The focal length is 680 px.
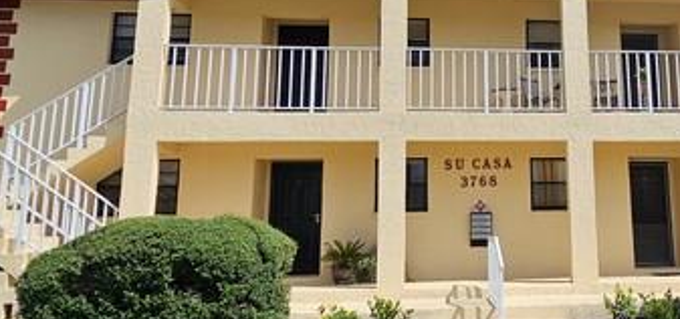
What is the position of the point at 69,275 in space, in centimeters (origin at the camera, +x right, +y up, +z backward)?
(-256, -112, -765)

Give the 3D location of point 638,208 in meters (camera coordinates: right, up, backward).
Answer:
(5.77, -1.00, -12.40)

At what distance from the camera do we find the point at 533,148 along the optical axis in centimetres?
1233

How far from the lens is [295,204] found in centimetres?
1317

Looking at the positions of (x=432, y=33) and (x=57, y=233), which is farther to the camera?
(x=432, y=33)

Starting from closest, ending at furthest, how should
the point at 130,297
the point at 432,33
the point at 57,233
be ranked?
the point at 130,297, the point at 57,233, the point at 432,33

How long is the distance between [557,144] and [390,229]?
354 centimetres

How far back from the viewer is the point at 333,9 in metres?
13.1

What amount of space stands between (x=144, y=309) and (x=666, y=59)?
32.5 ft

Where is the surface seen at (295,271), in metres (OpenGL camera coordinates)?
(-0.70, -2.00, -12.91)

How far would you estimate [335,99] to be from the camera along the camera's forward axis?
1203 centimetres

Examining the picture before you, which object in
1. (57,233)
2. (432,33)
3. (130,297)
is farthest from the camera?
(432,33)

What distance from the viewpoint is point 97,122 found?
1246cm

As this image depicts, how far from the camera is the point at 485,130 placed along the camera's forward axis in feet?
35.1

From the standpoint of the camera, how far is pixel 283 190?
13261 mm

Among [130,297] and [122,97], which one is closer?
[130,297]

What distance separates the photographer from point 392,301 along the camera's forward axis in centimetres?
928

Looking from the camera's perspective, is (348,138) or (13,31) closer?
(348,138)

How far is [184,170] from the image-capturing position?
510 inches

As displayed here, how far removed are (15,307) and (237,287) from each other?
143 inches

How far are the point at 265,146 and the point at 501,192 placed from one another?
433cm

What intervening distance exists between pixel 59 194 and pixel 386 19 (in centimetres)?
541

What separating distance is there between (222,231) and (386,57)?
4362mm
